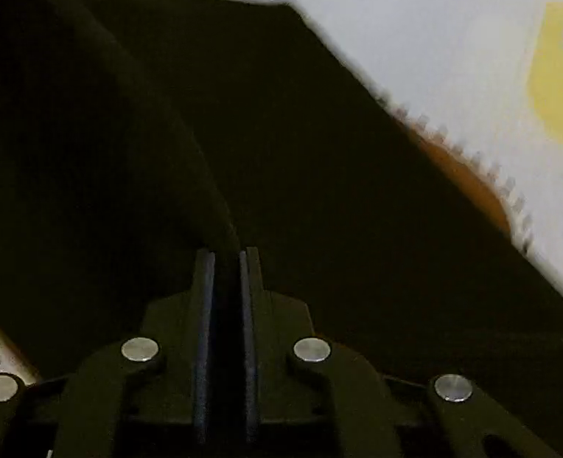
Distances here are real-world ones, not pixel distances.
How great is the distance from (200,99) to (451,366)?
0.558ft

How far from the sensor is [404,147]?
21.8 cm

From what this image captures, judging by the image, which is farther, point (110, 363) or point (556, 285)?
point (556, 285)

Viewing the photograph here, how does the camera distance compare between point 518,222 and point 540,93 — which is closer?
point 518,222

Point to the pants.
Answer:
(118,114)

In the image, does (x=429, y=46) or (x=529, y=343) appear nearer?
(x=529, y=343)

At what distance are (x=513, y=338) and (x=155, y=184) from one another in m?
0.16

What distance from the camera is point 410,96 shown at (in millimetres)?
236

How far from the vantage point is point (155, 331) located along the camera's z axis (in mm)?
88

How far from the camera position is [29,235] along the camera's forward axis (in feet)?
0.57

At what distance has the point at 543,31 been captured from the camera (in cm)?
28.1

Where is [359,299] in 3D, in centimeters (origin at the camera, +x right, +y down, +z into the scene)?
(3.2, 2.9, 18.2)

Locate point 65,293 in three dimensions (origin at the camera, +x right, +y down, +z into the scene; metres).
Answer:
(-0.085, 0.029, 0.166)

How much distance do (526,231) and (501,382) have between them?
78 millimetres

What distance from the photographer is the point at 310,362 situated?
7.9cm

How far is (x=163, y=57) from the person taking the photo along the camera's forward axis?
0.742ft

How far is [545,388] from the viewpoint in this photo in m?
0.17

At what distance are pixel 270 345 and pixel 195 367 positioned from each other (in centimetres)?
1.5
